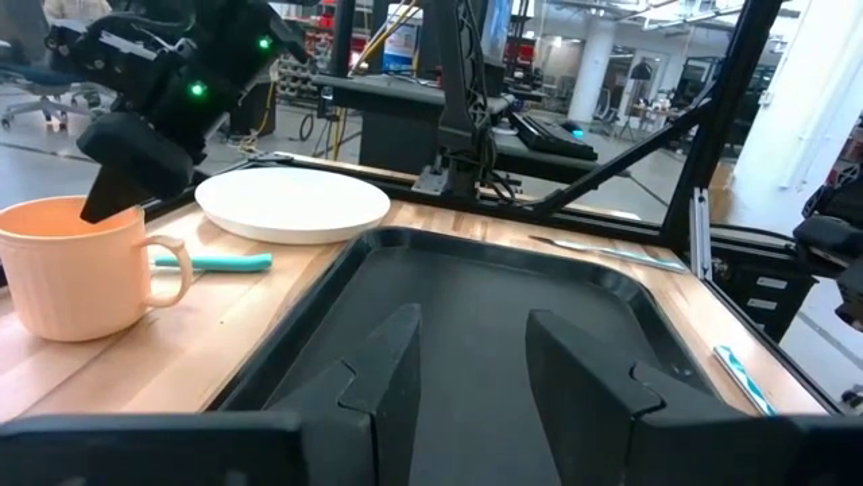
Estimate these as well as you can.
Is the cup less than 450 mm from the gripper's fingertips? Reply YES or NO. YES
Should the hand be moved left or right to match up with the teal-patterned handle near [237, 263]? left
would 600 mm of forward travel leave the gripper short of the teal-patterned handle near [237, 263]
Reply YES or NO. NO
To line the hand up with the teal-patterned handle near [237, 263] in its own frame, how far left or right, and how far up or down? left: 219 mm; down: 118 mm
